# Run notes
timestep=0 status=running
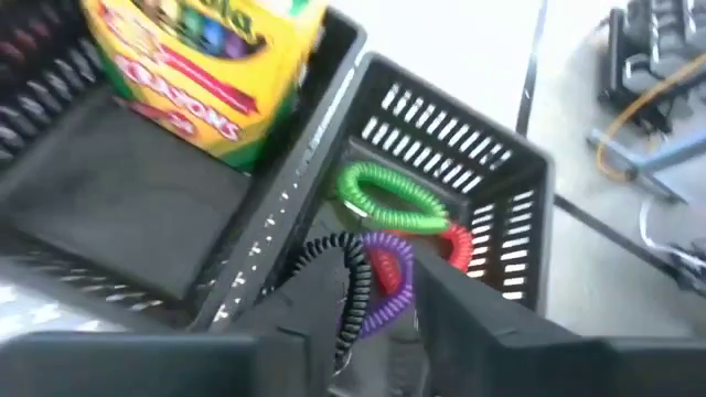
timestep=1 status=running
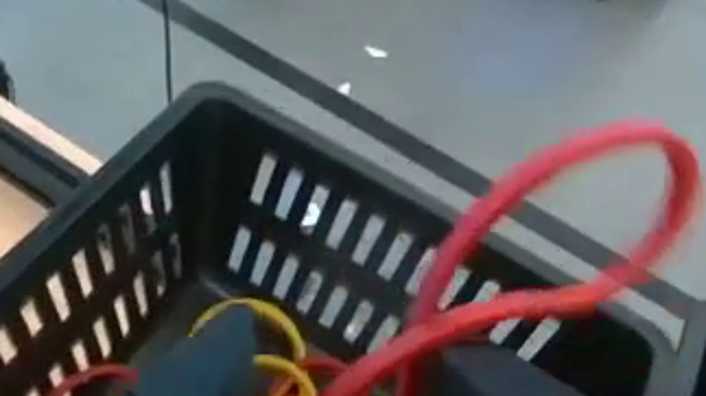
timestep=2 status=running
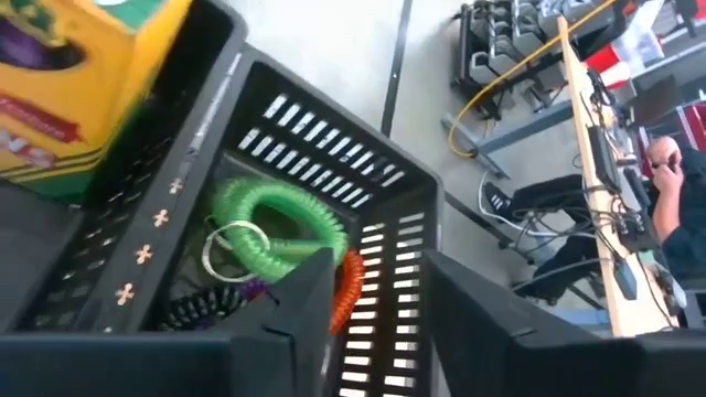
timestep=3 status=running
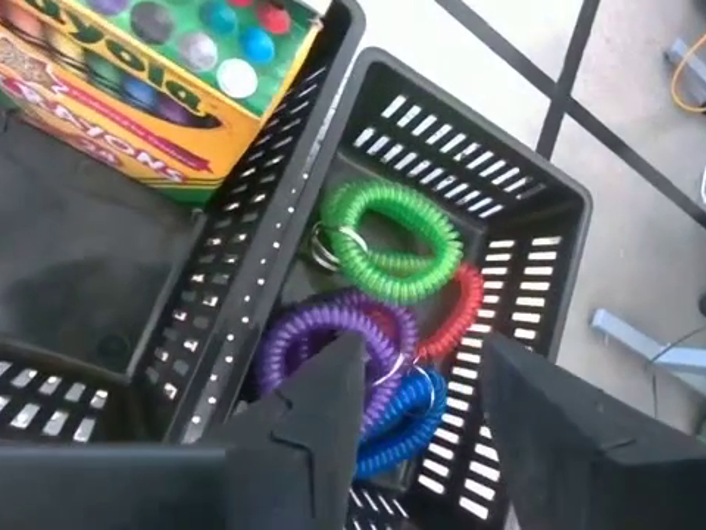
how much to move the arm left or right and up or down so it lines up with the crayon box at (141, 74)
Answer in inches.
left by 2.3 inches, up by 2.3 inches
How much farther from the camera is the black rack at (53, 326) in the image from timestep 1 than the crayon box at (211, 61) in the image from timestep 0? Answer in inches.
0.8 inches
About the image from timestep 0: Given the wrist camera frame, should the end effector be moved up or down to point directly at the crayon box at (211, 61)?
up
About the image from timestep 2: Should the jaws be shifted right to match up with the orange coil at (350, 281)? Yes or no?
no
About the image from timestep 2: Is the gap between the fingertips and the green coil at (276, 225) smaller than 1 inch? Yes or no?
no
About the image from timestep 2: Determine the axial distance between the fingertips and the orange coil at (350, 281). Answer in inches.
approximately 2.2 inches
